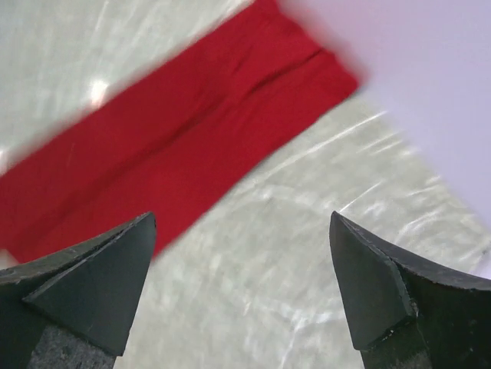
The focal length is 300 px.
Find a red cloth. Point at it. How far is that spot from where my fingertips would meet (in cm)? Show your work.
Where the fingertips would meet: pixel (240, 220), depth ≈ 14.9 cm
Red cloth: pixel (169, 145), depth ≈ 47.8 cm
Ahead = object depth - fingertip depth = 47.8 - 14.9 = 32.9 cm
Right of the fingertips ≈ -12.4 cm
Down from the fingertips ≈ -7.7 cm
Total distance = √(ahead² + right² + down²) = √(32.9² + (-12.4)² + (-7.7)²) = 36.0 cm
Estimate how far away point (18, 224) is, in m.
0.42
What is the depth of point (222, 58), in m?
0.51
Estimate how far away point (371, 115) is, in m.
0.56
